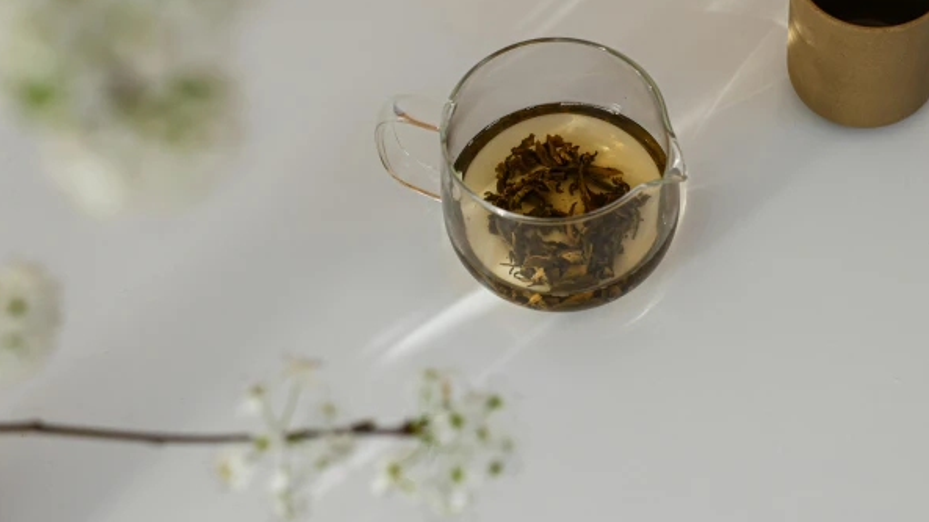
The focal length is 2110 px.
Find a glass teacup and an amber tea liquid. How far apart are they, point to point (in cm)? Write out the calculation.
Glass teacup: at (549, 170), depth ≈ 78.0 cm
Amber tea liquid: at (610, 154), depth ≈ 78.9 cm
Offset across the image ≈ 2.4 cm
Depth offset = 78.9 − 78.0 = 0.9 cm
Distance = √(offset across the image² + depth offset²) = √(2.4² + 0.9²) = 2.6 cm
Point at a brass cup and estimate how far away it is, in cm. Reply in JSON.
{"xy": [870, 14], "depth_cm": 82.5}
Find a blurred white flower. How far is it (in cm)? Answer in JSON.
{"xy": [281, 444], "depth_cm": 76.6}
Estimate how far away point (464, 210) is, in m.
0.752
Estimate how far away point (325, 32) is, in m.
0.845
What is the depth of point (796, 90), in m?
0.813
